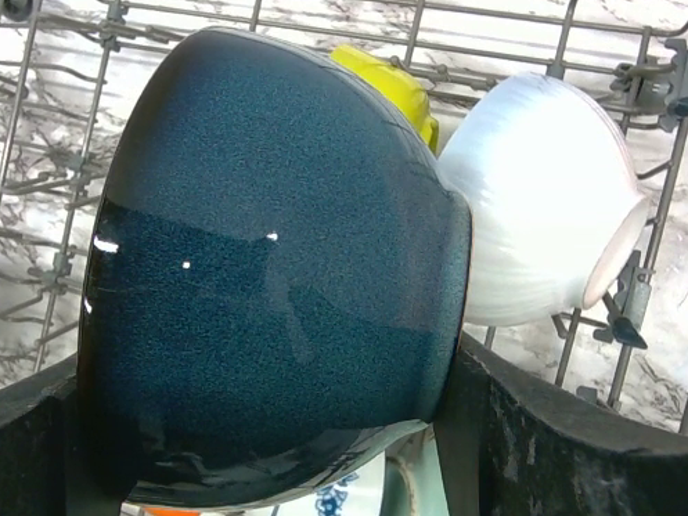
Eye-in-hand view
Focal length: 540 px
Question: Which is nearest the camera out of the surface at <456, 162> and the surface at <8, 354>?
Answer: The surface at <456, 162>.

Question: Which is nearest the camera out of the surface at <62, 289> and the surface at <528, 240>?
Answer: The surface at <528, 240>.

Question: Which is nearest the camera out of the surface at <461, 78> and the surface at <294, 136>?
Answer: The surface at <294, 136>.

Question: Is the surface at <328, 71> less than 7 centimetres away from where the picture was taken?
Answer: No.

Question: Measure the surface at <528, 240> to the surface at <62, 289>, straight line. Write numbers in words.
Answer: Thirty-three centimetres.

